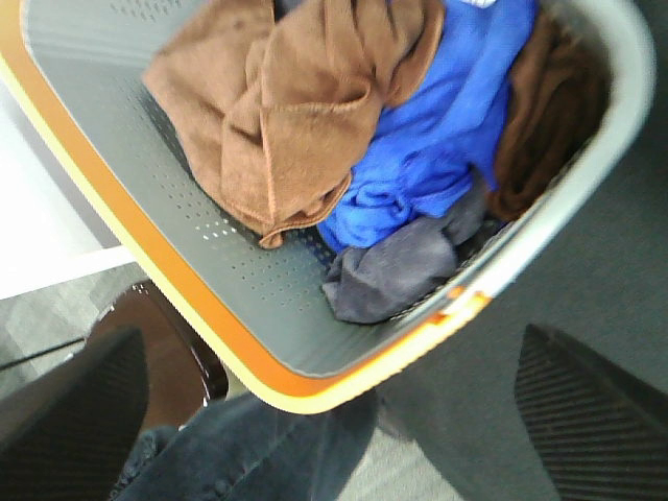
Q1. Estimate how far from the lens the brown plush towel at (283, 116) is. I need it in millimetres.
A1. 311 millimetres

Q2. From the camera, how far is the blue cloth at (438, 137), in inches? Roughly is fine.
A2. 12 inches

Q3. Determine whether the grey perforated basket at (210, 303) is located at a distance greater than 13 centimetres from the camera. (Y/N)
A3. Y

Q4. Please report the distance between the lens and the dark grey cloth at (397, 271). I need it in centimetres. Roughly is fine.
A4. 33 centimetres

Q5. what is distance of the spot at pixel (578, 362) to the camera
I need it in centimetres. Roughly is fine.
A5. 10 centimetres

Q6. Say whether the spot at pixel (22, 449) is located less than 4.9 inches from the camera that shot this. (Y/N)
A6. Y

